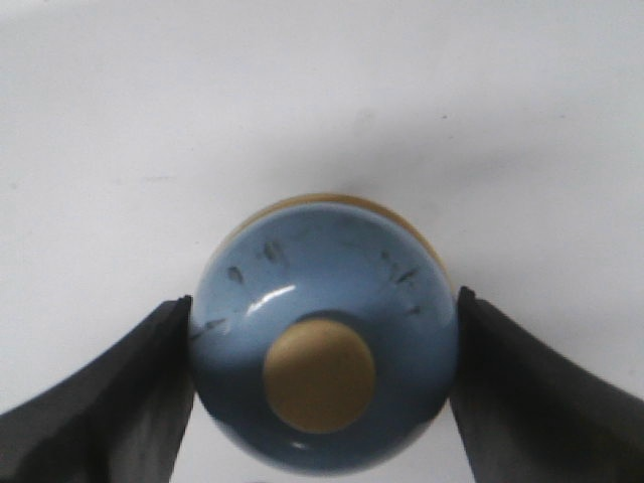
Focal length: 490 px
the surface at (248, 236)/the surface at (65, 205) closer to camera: surface at (248, 236)
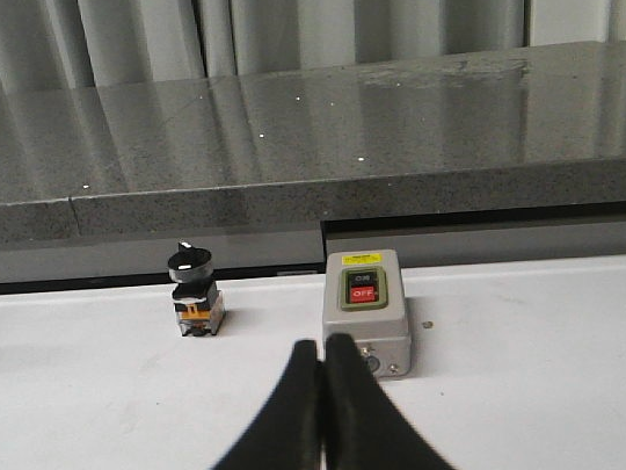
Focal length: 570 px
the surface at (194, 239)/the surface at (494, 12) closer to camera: surface at (194, 239)
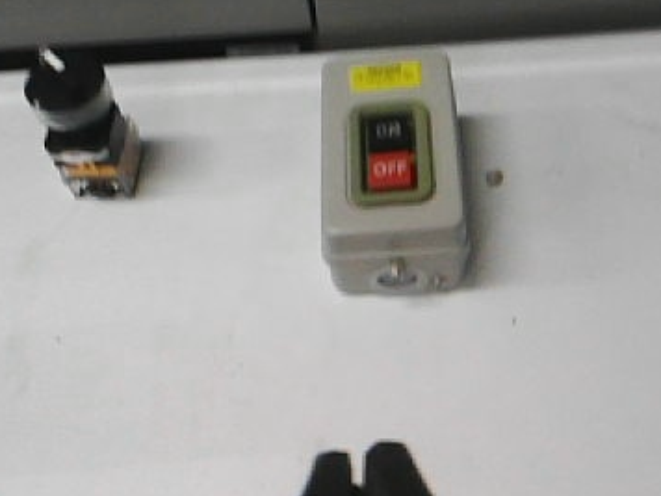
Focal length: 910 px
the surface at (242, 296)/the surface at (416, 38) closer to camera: surface at (242, 296)
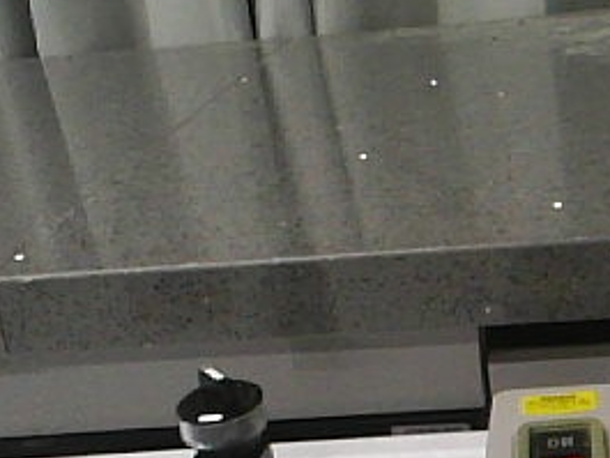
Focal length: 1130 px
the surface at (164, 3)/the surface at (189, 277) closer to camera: surface at (189, 277)
